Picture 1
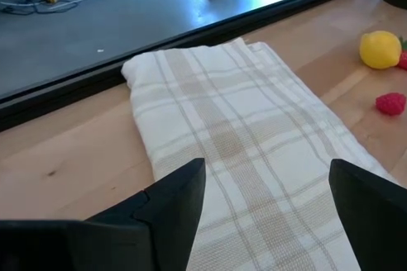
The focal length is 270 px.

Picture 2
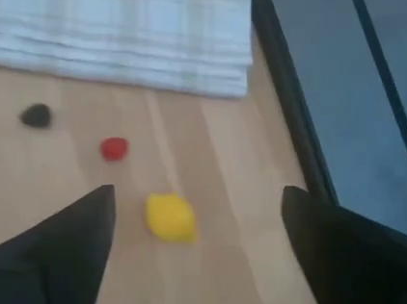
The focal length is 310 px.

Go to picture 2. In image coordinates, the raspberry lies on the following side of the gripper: left.
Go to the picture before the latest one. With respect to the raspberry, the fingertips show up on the left side of the frame.
